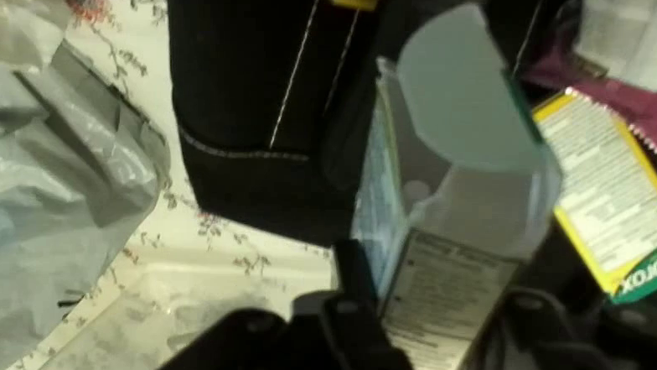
How far is the point at 240,144 from the point at 342,182 (millimeters)?
about 54 millimetres
how much further is the point at 98,35 than the point at 618,192 from the cam
Answer in millimeters.
about 157 millimetres
What is the distance between the camera and the point at 342,182 (millimeters)?
about 304 millimetres
closer to camera: the point at 240,144 or the point at 41,59?
the point at 240,144
Depth estimate for the point at 425,123, please. Answer in millimeters.
about 109 millimetres
If I'm looking through this camera, how far away is the point at 223,167 (millimeters)?
about 309 millimetres
